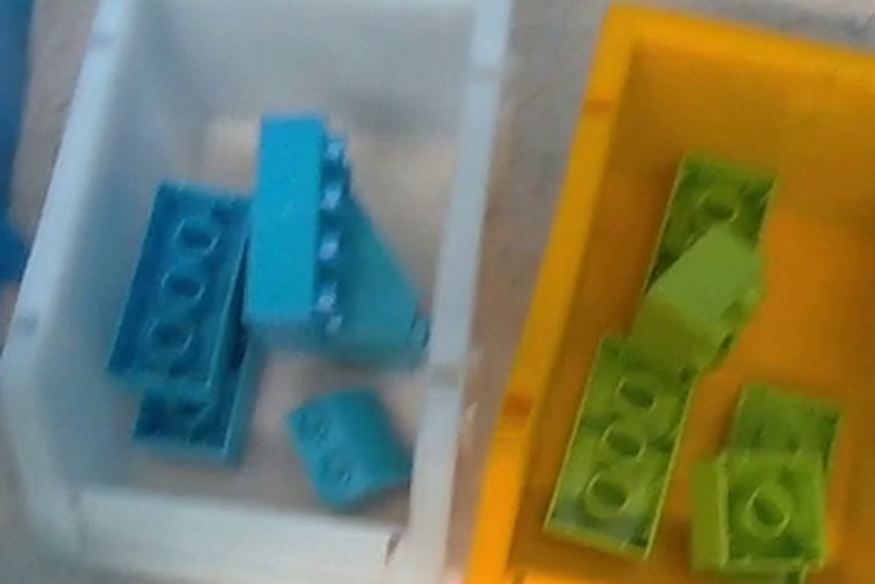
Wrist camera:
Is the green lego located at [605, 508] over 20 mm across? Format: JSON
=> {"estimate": true}
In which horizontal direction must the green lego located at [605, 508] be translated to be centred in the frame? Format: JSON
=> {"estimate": "left"}
